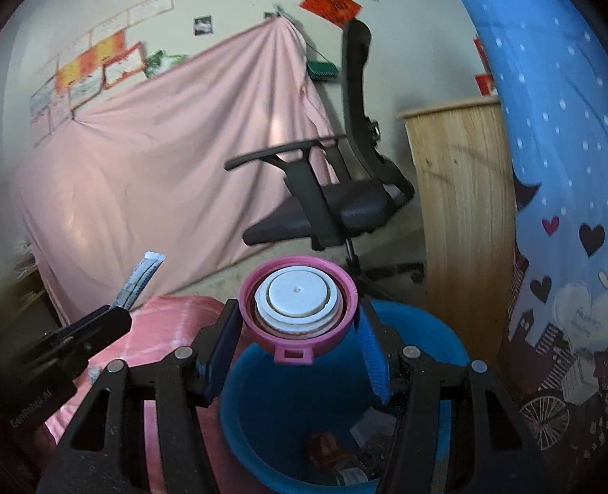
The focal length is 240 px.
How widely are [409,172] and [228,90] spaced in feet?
3.542

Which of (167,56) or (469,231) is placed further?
(167,56)

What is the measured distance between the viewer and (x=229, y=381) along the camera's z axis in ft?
0.785

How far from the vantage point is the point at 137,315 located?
325 mm

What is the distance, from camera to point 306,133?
3.504ft

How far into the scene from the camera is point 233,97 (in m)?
0.945

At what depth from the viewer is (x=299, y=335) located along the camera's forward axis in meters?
0.097

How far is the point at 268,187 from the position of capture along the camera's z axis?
1099mm

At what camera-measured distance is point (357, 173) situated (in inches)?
47.48

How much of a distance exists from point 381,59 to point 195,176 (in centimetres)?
124.2

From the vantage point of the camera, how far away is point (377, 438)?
0.305 meters

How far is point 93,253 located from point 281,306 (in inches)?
54.13

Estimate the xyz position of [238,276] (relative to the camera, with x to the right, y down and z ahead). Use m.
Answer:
(-0.346, 0.153, 1.242)

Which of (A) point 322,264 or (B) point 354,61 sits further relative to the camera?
(B) point 354,61

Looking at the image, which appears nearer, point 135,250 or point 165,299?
point 165,299

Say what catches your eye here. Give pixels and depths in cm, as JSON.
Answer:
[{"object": "blue bin", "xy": [426, 340], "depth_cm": 25.1}, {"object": "sachet", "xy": [140, 279], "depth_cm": 14.7}, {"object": "white inner disc", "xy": [298, 305], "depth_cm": 10.4}]

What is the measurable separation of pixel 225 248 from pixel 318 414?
36.58 inches

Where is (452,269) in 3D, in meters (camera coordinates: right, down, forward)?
(0.393, 0.060, 0.557)
